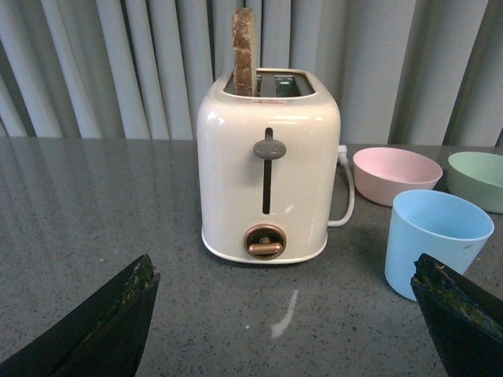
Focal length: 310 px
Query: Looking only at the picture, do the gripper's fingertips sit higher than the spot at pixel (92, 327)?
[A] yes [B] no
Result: A
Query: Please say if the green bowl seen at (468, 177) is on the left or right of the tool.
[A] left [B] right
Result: B
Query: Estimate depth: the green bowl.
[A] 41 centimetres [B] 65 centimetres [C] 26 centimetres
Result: A
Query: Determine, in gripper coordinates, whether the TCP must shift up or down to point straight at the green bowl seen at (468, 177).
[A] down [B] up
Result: A
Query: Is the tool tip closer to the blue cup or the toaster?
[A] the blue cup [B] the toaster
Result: B
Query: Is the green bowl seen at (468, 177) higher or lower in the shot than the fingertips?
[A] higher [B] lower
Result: A
